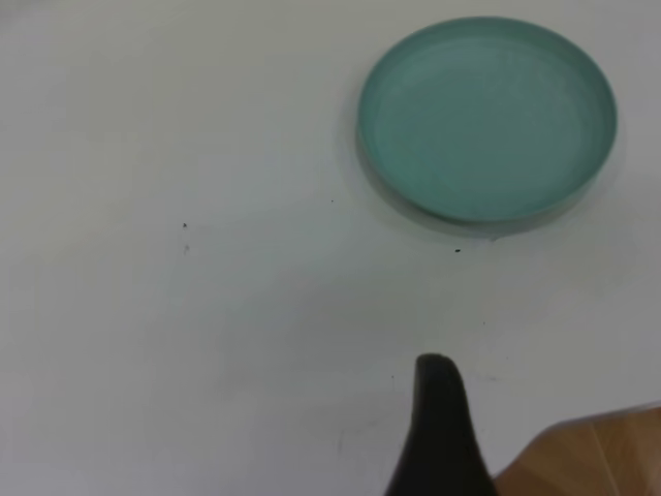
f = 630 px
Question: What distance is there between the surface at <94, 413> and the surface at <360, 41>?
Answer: 378 millimetres

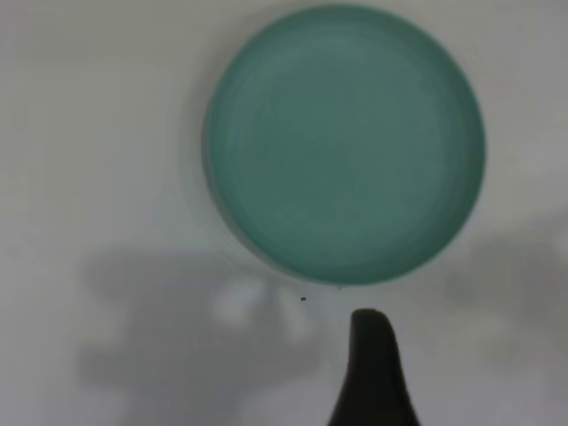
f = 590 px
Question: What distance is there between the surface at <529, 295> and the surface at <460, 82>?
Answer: 166 millimetres

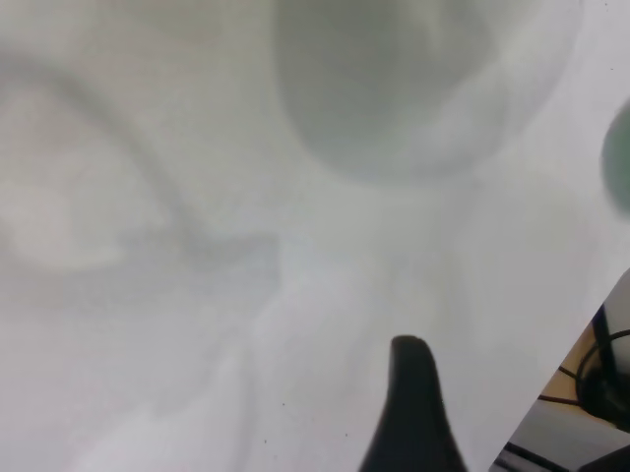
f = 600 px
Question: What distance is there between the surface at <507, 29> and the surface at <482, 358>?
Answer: 157 millimetres

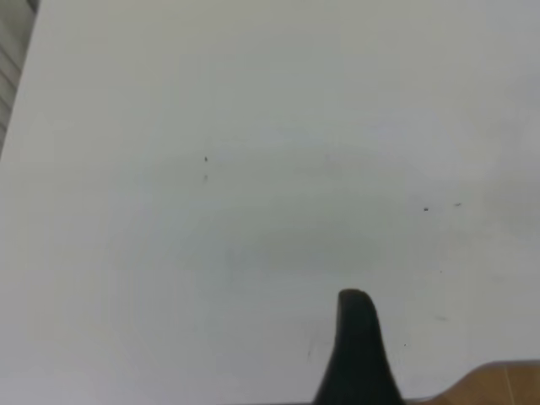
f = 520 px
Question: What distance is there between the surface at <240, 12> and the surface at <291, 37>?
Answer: 70 millimetres

